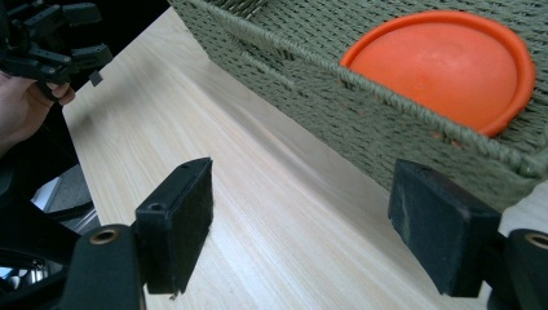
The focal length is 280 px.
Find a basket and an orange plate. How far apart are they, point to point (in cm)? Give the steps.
Basket: pixel (278, 41), depth ≈ 18.1 cm
Orange plate: pixel (443, 56), depth ≈ 24.4 cm
Gap across the image ≈ 14.6 cm
Depth gap = 24.4 − 18.1 = 6.3 cm
Total distance = √(gap across the image² + depth gap²) = √(14.6² + 6.3²) = 15.9 cm
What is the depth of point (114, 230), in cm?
6.6
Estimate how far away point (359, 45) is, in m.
0.273
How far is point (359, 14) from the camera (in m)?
0.333
